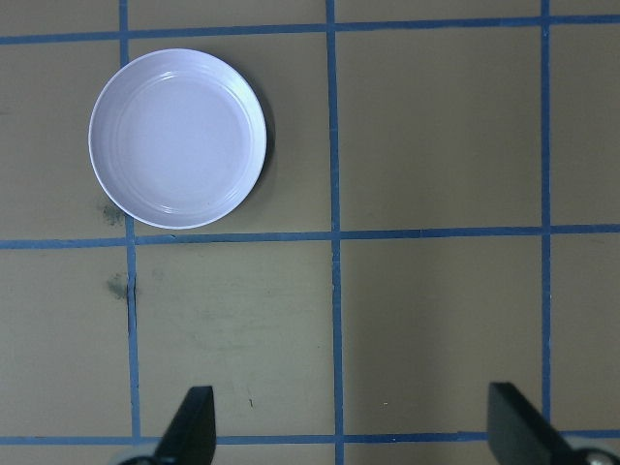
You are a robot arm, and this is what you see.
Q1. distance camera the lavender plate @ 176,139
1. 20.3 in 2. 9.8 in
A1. 1

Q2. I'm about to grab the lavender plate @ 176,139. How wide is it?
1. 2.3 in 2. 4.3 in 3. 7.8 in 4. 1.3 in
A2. 3

